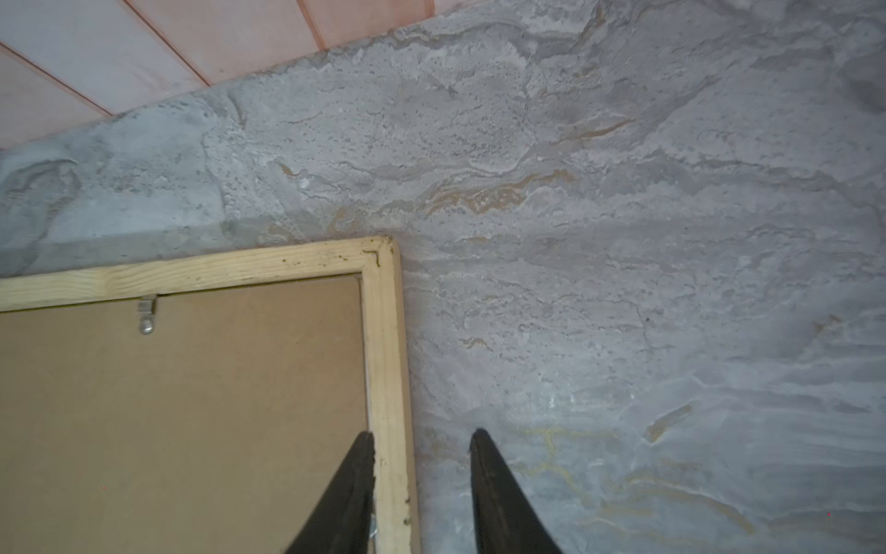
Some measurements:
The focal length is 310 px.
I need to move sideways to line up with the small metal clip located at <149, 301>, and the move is 14.5 cm left.
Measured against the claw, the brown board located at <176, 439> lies left.
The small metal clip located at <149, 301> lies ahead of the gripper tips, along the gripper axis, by 8.3 cm.
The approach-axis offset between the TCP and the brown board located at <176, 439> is 4.4 cm.
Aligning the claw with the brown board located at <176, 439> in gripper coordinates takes 12.3 cm left and 5.4 cm down.
